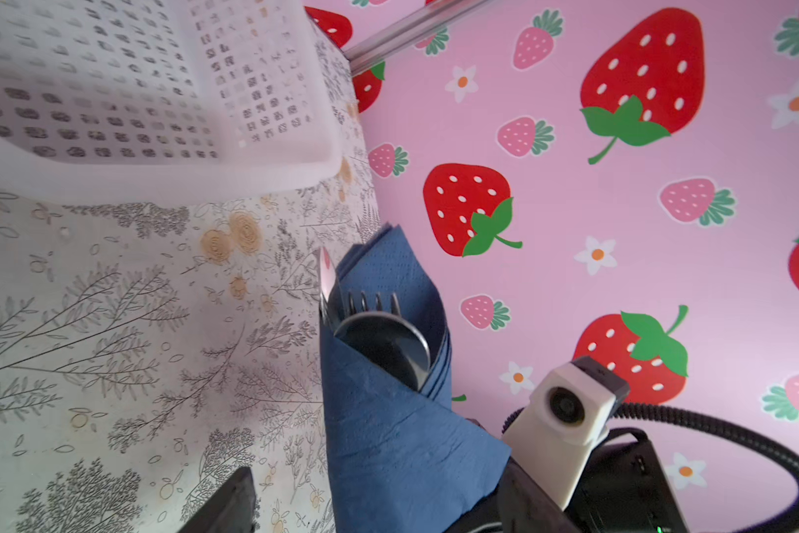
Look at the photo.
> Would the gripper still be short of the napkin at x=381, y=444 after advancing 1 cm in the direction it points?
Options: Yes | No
Yes
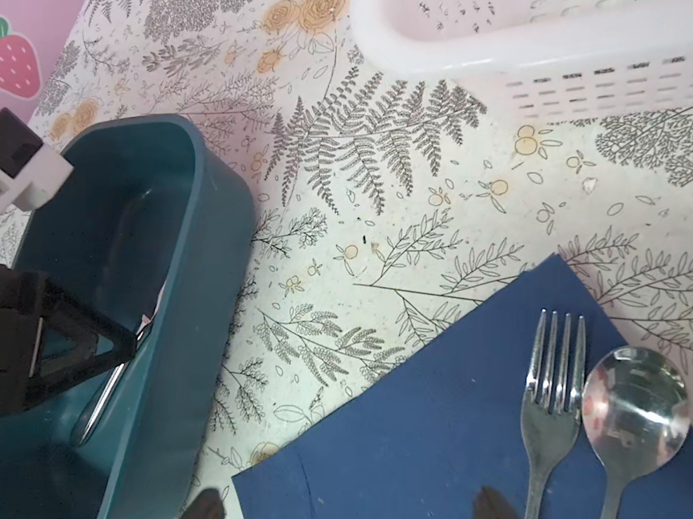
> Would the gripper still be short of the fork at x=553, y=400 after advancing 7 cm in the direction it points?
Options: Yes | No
Yes
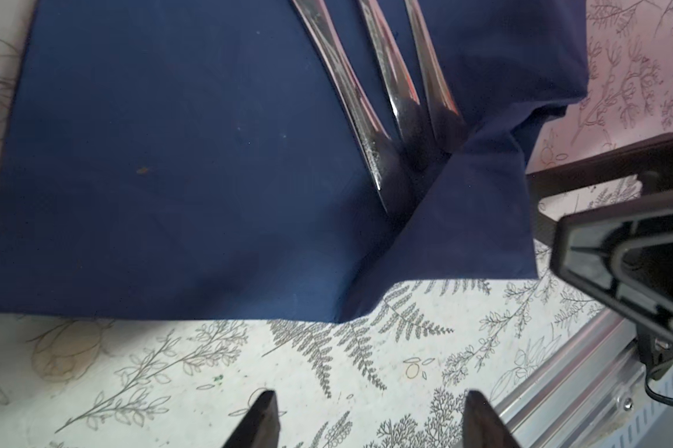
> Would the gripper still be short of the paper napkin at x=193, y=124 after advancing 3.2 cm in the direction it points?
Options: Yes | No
Yes
